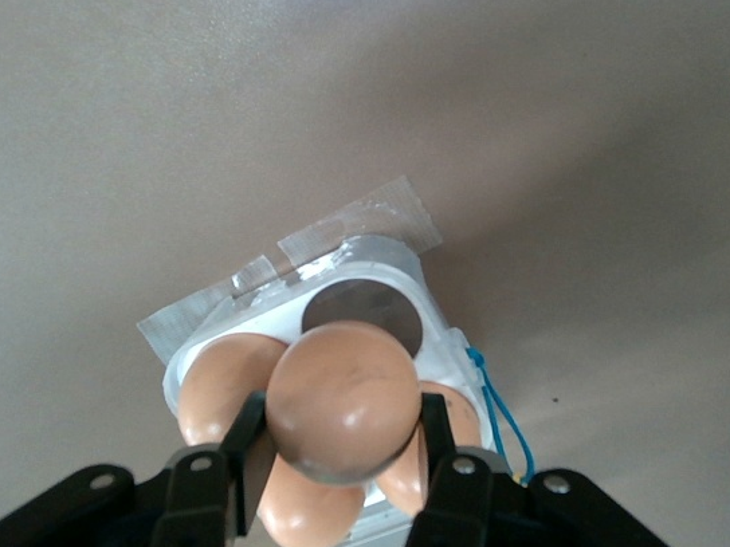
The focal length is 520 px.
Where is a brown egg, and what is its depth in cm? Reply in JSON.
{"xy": [235, 365], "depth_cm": 17.2}
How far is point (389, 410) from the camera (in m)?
0.14
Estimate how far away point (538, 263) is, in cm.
20.5
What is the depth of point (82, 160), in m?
0.20
